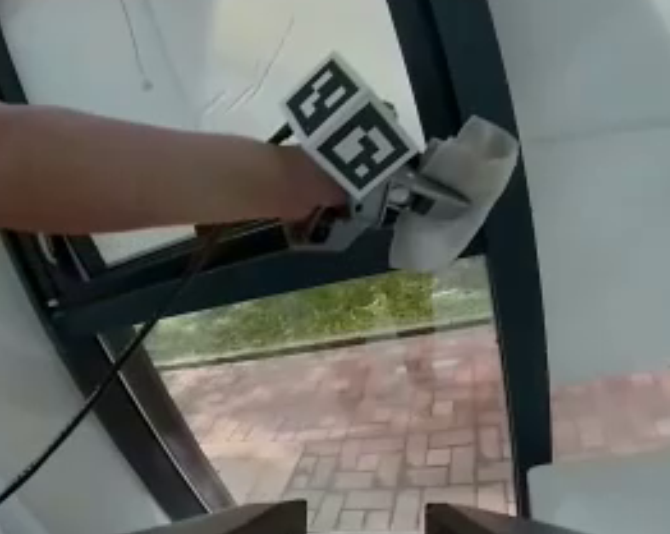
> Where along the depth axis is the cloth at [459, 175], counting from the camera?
The cloth at [459, 175] sits about 36.8 cm away.
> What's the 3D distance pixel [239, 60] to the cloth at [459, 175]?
Roughly 42.1 cm in a straight line.
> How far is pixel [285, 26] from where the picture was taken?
About 54.9 cm from the camera.
